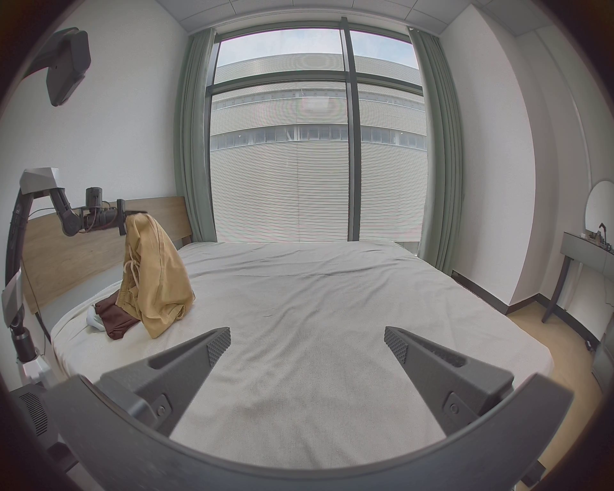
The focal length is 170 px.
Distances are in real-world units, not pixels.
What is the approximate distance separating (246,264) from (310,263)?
389 mm

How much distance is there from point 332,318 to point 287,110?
1748 millimetres

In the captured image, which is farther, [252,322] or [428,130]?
[428,130]

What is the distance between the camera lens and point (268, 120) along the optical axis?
1.330m

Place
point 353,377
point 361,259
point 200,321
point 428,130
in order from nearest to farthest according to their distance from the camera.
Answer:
point 353,377, point 200,321, point 361,259, point 428,130

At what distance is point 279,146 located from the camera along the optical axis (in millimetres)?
1404

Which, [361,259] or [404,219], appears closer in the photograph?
[361,259]

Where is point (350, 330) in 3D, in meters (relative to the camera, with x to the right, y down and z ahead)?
(0.130, 0.254, 0.455)

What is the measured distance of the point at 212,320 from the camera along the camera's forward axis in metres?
0.498

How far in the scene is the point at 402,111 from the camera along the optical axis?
47.36 inches

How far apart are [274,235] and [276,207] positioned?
0.267 m

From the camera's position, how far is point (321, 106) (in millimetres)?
1298

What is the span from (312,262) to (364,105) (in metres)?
1.519

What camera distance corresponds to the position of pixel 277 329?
47.5cm

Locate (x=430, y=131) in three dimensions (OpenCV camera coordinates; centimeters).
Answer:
(115.5, -106.7, 111.5)

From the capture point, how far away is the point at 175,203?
49.59 inches

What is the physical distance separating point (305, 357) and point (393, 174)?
62.76 inches

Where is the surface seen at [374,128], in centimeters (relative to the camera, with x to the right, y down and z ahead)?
(62.2, -108.1, 126.6)

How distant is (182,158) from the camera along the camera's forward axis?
48.75 inches

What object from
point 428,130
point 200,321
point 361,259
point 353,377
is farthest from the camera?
point 428,130

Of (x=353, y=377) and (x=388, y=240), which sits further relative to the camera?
(x=388, y=240)

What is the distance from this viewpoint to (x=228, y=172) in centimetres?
146.2

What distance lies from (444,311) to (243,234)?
1651 mm
